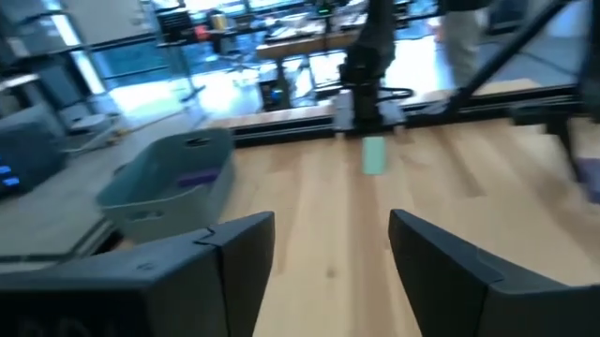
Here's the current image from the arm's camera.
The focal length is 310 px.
What distance lies between the teal bin @ column 161, row 214 and the tips of the gripper? Answer in inches.

Approximately 11.9 in.

